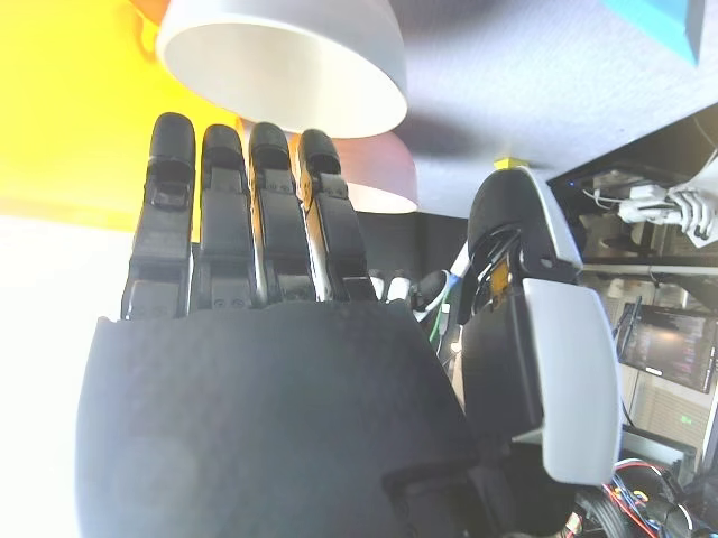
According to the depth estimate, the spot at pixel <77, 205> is 7 inches from the camera.
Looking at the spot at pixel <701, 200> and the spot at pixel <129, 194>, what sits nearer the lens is the spot at pixel <129, 194>.
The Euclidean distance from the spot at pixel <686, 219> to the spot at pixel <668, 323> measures 61 inches.
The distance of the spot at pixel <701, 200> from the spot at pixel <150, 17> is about 45 inches.
